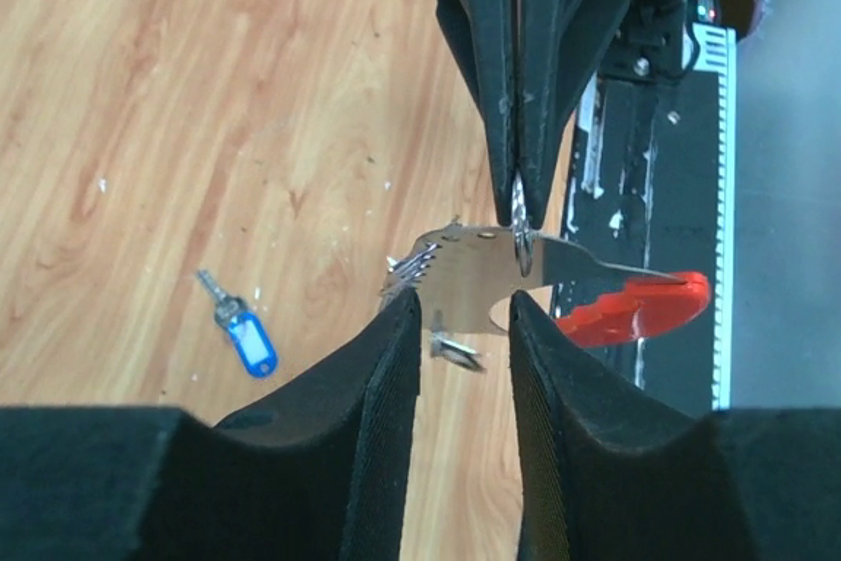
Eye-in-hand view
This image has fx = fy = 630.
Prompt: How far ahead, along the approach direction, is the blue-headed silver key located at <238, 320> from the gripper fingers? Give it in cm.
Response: 14.4

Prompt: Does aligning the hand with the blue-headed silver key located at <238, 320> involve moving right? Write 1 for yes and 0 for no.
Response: 0

